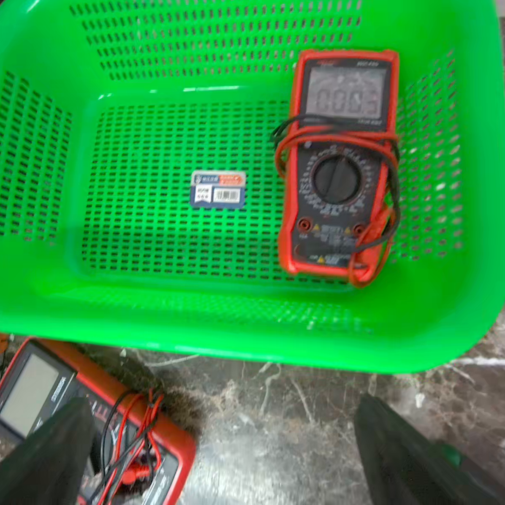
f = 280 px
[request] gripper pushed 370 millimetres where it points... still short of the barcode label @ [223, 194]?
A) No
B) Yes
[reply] A
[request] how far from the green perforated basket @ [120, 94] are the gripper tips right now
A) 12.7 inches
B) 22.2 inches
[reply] A
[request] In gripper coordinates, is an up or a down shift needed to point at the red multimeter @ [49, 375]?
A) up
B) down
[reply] B
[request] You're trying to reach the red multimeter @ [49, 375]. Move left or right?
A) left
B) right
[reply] A
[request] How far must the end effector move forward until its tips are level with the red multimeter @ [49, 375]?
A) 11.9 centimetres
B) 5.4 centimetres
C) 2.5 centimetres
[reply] A
